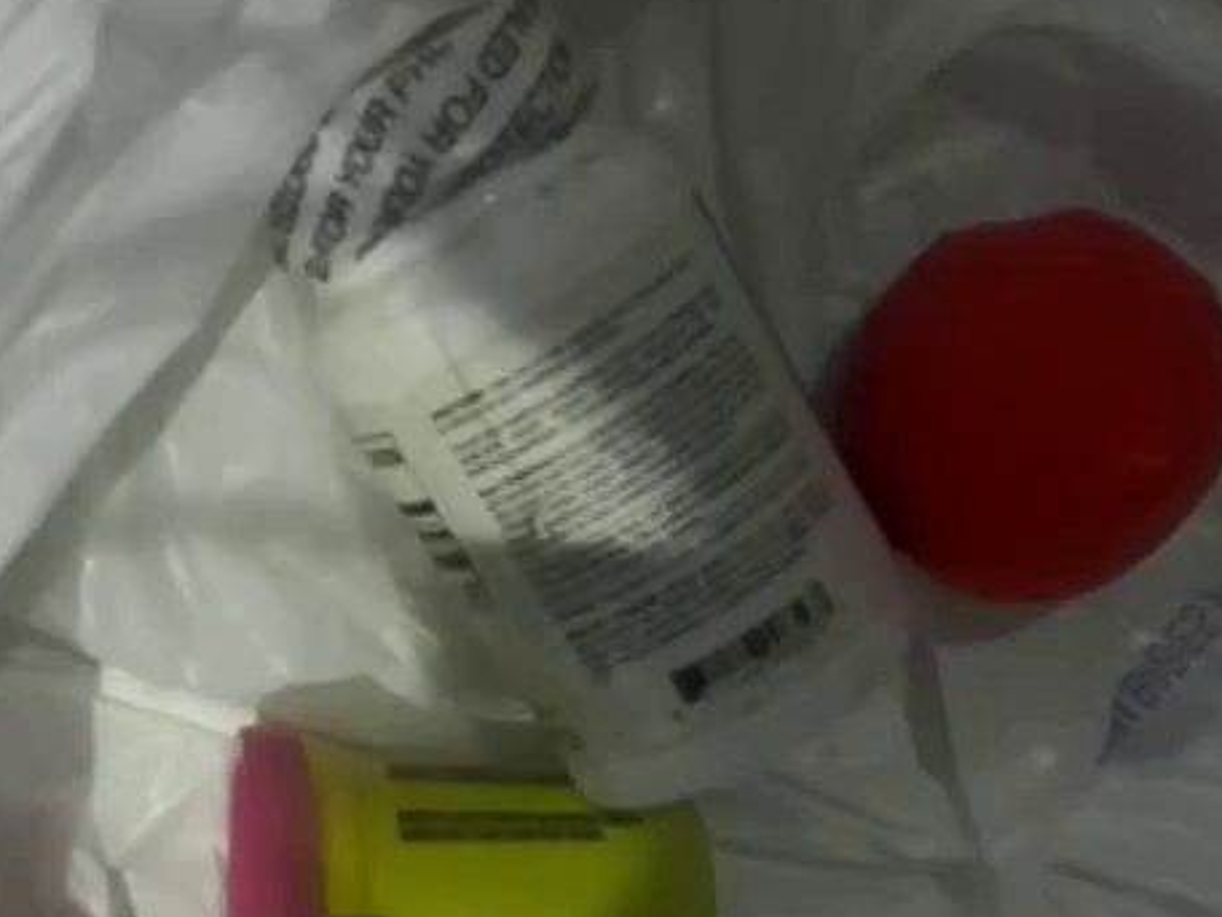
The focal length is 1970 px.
Query: If the photo were rotated 90 degrees clockwise, which would be further right: the white bottle at (550, 365) or the pink lid? Format: JSON
Result: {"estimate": "the white bottle"}
Query: If the white bottle at (550, 365) and the pink lid were swept leftward together in the camera's view, which of the pink lid or the white bottle at (550, 365) would be at the back, liable to be bumped from behind? Format: JSON
Result: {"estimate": "the white bottle"}
Query: Drawing a vertical divider line midway between the pink lid and the white bottle at (550, 365), which side of it is the white bottle at (550, 365) on, right or left? Format: JSON
Result: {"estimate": "right"}
